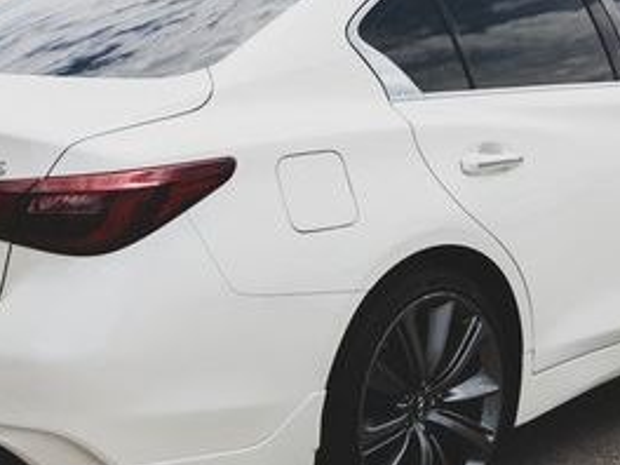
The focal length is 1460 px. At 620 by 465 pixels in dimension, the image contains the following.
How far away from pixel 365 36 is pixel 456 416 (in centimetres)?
103

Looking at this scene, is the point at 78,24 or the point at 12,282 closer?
the point at 12,282

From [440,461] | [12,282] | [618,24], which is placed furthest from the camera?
[618,24]

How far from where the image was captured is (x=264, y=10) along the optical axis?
3822mm

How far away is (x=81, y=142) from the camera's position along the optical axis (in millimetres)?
3206

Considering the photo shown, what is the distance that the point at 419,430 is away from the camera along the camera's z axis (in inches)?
149

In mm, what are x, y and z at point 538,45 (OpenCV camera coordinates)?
(668, -545, 4259)

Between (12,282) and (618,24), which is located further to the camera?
(618,24)

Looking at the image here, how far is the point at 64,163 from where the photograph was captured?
3169 millimetres

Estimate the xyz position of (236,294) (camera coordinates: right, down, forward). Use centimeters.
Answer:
(-16, 14, 326)

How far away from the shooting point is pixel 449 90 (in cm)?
393

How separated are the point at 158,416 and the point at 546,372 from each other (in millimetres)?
1345

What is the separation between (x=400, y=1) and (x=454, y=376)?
3.37ft

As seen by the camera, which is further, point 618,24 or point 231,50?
point 618,24

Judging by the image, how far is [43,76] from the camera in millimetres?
3704

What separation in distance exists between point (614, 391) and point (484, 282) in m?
1.51

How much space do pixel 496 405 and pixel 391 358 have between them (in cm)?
46

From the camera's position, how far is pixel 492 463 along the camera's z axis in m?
3.99

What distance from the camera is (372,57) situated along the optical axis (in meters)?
3.80

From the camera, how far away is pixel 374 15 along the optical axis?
153 inches

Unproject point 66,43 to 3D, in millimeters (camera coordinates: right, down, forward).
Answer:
(-656, -511, 3928)

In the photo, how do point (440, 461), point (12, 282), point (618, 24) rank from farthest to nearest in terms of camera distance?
point (618, 24) → point (440, 461) → point (12, 282)

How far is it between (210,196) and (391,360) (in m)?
0.71
